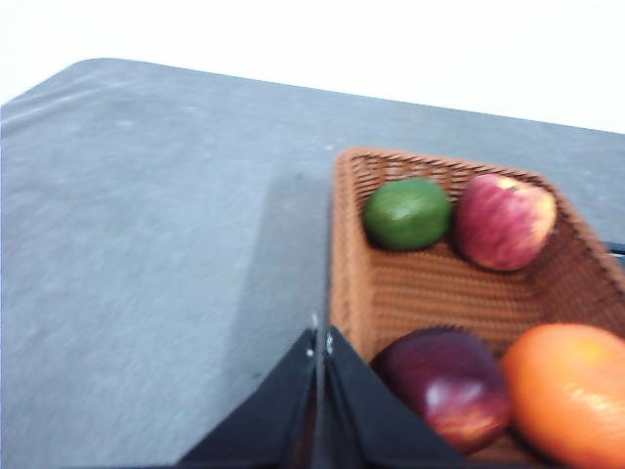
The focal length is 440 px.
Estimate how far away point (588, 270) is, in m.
0.317
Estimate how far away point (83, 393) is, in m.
0.248
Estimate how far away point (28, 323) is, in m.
0.280
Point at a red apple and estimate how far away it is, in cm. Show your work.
Location: (506, 214)
Endpoints: (458, 209), (546, 238)
Size in the image = sqrt((546 - 458)**2 + (238 - 209)**2) = 93 px
Real size ~ 6.8 cm
Distance from the camera = focal length * real size / size in the image = 440 * 6.8 / 93 = 32.2 cm
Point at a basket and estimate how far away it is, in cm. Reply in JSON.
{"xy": [387, 295], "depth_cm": 32.7}
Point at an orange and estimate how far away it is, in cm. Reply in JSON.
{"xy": [562, 368], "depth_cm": 21.9}
